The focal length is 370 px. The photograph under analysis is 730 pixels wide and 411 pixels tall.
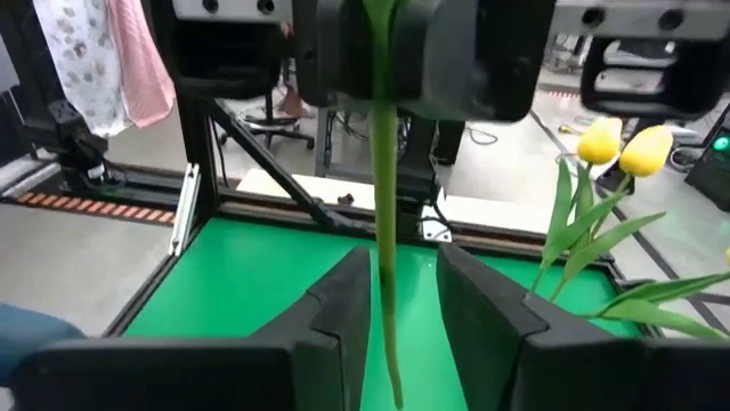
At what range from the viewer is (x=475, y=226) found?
28.19 inches

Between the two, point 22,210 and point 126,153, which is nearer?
point 22,210

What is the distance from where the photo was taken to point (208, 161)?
638 mm

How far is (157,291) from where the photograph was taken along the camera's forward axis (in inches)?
21.50

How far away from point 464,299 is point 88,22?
3.273 m

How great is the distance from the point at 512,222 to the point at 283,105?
2395 mm

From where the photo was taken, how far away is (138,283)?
59.6 cm

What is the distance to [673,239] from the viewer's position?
2.212 meters

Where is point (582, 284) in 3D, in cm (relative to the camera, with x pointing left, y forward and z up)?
(-37.9, 63.9, -14.0)

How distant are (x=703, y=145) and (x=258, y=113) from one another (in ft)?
11.742

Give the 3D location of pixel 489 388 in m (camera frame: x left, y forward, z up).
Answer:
(-0.025, 0.073, -0.036)

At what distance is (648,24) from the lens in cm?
11.2

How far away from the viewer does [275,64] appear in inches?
5.67

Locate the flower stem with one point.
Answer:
[383,228]

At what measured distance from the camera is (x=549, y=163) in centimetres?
296.4

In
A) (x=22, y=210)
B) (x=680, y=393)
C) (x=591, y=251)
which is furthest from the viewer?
(x=22, y=210)

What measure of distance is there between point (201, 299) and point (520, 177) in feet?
8.568

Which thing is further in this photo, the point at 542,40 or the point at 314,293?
the point at 542,40
